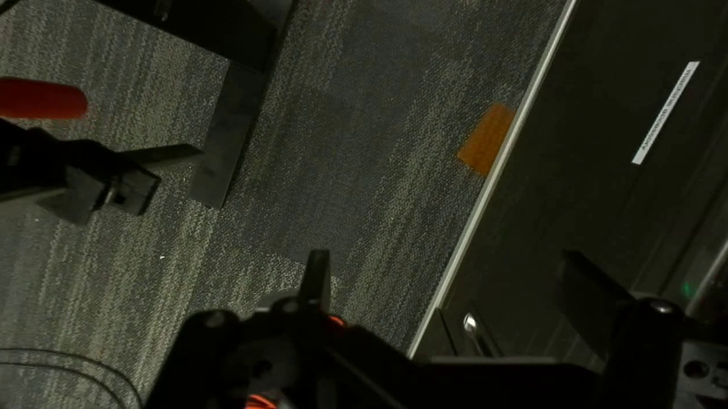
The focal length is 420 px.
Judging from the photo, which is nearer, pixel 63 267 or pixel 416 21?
pixel 416 21

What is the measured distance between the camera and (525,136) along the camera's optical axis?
0.64 meters

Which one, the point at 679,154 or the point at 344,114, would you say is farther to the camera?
the point at 344,114

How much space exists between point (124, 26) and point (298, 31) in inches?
13.08

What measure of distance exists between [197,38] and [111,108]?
50.3cm

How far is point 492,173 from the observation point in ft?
2.37

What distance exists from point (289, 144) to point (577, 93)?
1.732ft

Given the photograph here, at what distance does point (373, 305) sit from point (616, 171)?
0.63 meters

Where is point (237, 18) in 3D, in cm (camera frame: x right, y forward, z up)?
(-16.2, 54.5, 24.0)

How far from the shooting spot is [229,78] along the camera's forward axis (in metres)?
0.78

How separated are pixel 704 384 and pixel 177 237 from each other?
92.0 cm

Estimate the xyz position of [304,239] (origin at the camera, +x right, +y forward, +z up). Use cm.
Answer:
(-12.6, 89.7, -7.4)

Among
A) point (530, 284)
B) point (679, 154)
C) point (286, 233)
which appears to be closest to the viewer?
point (679, 154)

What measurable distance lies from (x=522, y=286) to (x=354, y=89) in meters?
0.50

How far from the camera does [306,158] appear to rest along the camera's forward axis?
0.86 m

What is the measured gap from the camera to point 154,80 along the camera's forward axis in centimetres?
82.6

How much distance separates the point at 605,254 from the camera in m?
0.37

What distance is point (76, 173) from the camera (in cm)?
17.2

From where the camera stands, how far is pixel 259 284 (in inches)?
36.20

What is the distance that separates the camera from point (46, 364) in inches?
37.69

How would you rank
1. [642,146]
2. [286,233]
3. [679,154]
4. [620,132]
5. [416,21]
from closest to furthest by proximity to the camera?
[679,154], [642,146], [620,132], [416,21], [286,233]

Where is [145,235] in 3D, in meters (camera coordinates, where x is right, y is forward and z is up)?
(-0.461, 0.894, -0.067)

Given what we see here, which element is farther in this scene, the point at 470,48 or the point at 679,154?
the point at 470,48
